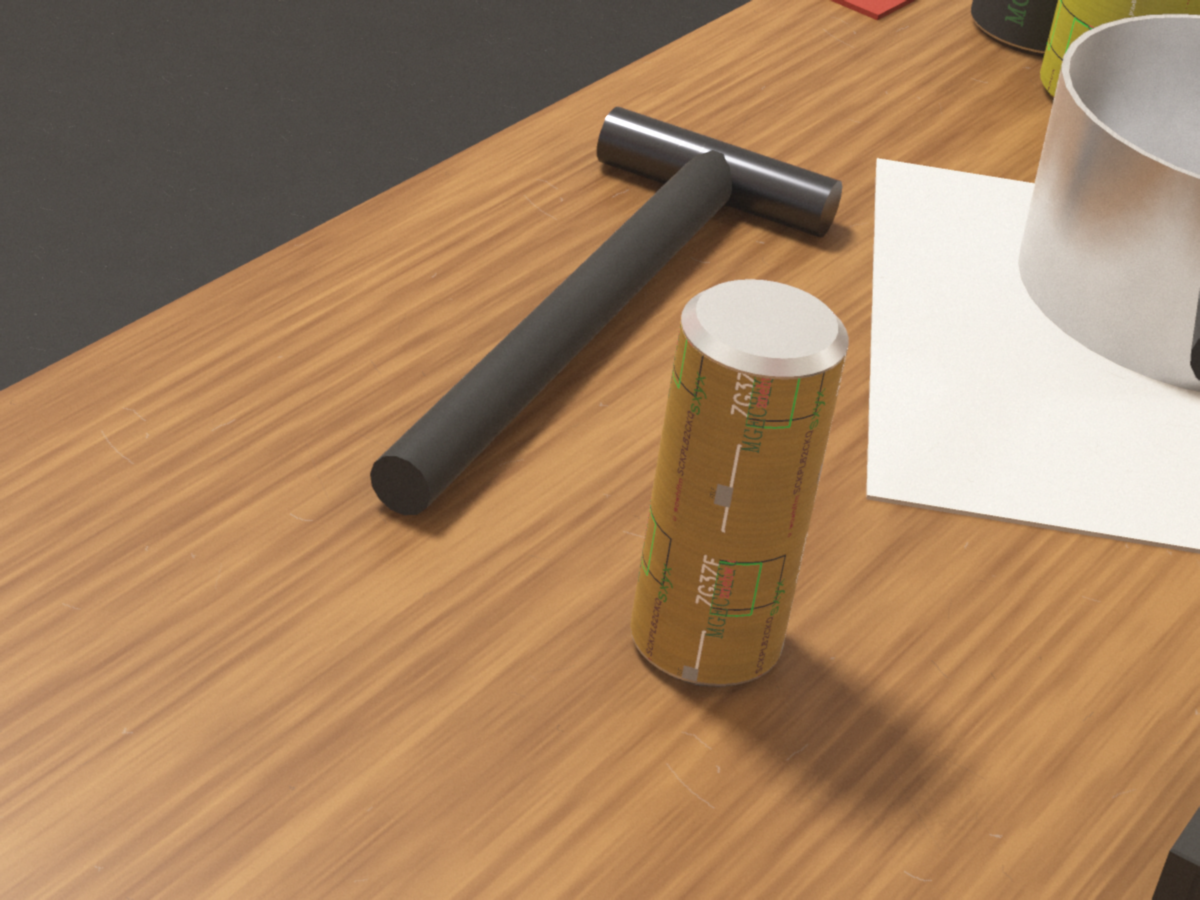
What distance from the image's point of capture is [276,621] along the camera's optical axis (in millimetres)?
789

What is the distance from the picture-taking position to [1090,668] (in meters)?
0.820

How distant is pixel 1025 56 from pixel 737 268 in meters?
0.296

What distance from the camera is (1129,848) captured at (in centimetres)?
74.9

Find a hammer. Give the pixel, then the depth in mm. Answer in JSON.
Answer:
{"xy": [599, 289], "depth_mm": 941}

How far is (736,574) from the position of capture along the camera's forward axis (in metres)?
0.755

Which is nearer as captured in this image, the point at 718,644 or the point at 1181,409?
the point at 718,644

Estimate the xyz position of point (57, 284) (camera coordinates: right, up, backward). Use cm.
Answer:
(-54.6, 16.6, -234.6)

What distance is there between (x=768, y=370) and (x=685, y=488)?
0.182 ft

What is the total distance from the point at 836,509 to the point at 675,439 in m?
0.155

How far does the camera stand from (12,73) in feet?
8.828

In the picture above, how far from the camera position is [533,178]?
1056 millimetres

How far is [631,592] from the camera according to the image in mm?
824

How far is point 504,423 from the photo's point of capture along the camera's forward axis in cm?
87.7

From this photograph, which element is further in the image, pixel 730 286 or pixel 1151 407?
pixel 1151 407

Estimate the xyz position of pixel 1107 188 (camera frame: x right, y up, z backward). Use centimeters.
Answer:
(20.7, 10.7, -95.3)

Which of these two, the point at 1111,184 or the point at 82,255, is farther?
the point at 82,255

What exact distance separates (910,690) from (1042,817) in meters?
0.068
